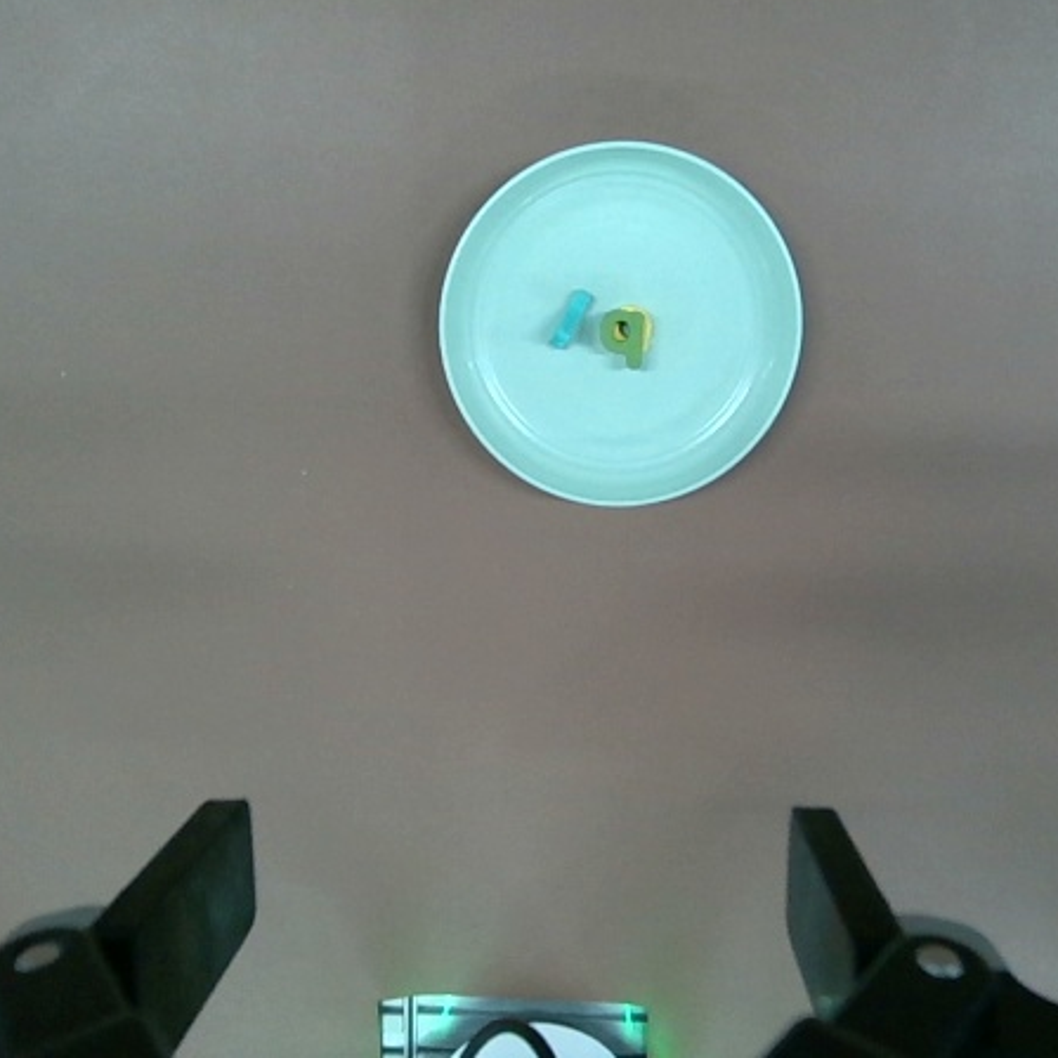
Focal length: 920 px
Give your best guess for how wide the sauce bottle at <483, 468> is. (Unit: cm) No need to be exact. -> I don't see the sauce bottle anywhere in the frame.
